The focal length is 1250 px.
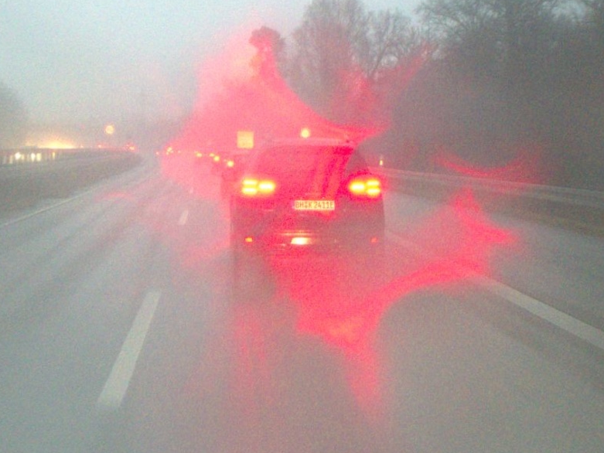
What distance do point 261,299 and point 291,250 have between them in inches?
23.9

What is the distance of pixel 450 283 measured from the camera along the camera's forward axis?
13.7 m

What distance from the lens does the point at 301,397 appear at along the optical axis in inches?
308

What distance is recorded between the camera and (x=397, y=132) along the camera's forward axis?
534 inches

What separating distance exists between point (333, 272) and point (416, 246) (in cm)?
94

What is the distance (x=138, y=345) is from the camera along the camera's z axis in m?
9.99

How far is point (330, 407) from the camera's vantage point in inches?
293

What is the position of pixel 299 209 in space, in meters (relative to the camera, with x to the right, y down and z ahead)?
(-0.02, -0.18, 13.54)

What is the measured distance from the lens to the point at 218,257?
13.8m

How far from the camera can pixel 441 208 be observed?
540 inches

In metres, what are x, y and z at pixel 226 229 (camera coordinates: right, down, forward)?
(-0.83, 0.02, 13.68)

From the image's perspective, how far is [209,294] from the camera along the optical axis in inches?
538

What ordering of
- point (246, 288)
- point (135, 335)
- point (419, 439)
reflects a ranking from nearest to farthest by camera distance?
point (419, 439), point (135, 335), point (246, 288)

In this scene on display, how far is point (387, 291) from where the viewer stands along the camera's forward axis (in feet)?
44.8

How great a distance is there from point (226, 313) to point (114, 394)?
552 centimetres

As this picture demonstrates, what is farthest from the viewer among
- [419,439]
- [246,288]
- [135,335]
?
[246,288]

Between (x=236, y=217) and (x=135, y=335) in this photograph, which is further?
(x=236, y=217)

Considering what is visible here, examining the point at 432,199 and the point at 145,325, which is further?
the point at 432,199

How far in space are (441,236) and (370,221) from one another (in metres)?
0.80

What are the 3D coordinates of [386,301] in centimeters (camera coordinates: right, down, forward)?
(92, 77, 1366)

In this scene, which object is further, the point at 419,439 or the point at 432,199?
the point at 432,199

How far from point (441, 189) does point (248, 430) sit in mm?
7128

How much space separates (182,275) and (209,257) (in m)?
0.38
